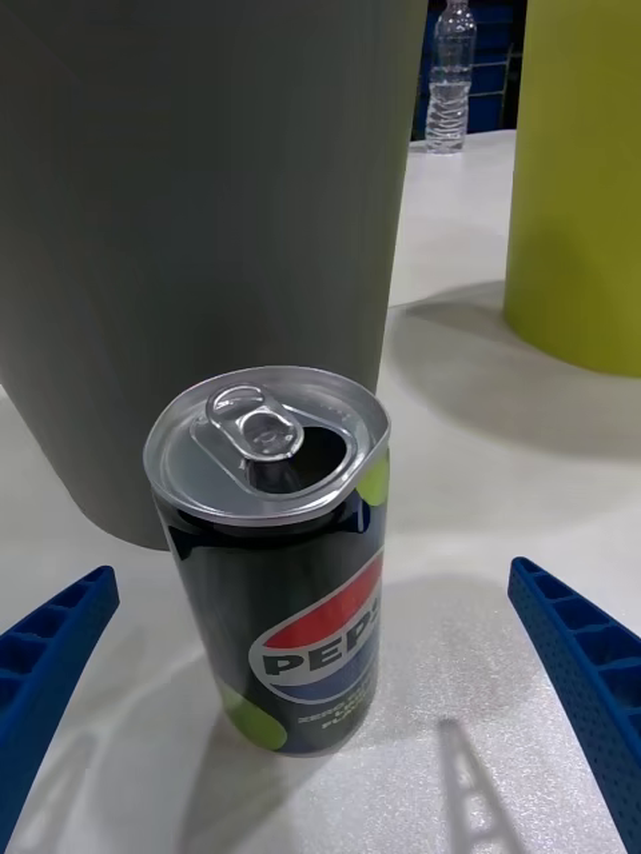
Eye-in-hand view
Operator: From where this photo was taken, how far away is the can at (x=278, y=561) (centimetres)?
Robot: Around 10.1 centimetres.
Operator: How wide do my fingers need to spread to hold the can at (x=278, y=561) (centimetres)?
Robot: About 4.7 centimetres.
